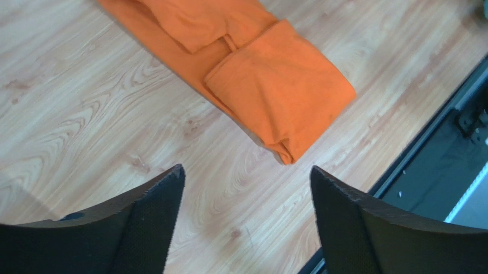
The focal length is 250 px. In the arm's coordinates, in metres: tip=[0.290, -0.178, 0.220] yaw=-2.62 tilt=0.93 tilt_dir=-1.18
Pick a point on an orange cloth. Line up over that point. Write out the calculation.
Orange cloth: at (236, 51)
Going straight down, the gripper lands at: (220, 158)
Error right in the picture ≈ 0.017 m
Error up in the picture ≈ 0.150 m
Picture right, in the arm's axes = (cos(yaw), sin(yaw)) = (cos(-2.62), sin(-2.62)) = (-0.867, -0.498)
Picture up, in the arm's axes = (-sin(yaw), cos(yaw)) = (0.498, -0.867)
Move = error right · picture right + error up · picture up = 0.017 · (-0.867, -0.498) + 0.150 · (0.498, -0.867) = (0.060, -0.139) m
Goal = tip + move = (0.290, -0.178) + (0.060, -0.139) = (0.350, -0.317) m
Distance to move = √(0.060² + (-0.139)²) = 0.151 m
Already lined up (within 0.02 m)? 0.151 ≥ 0.02, so no
